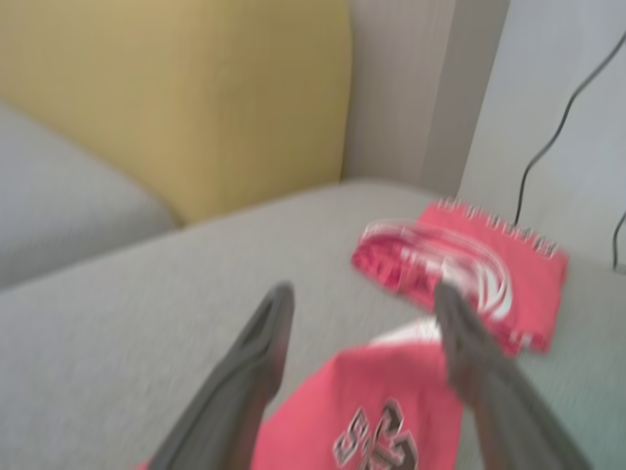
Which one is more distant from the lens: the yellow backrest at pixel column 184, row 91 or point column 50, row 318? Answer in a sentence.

The yellow backrest at pixel column 184, row 91 lies farther out.

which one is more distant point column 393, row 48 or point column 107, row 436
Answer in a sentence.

That's point column 393, row 48.

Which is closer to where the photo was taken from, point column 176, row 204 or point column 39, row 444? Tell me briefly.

Point column 39, row 444, I think.

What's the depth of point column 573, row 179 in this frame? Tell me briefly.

Roughly 69.4cm from the viewpoint.

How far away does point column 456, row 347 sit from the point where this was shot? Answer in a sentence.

The depth is 7.9cm.

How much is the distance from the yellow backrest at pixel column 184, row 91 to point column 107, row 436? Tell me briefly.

Approximately 45.2cm.

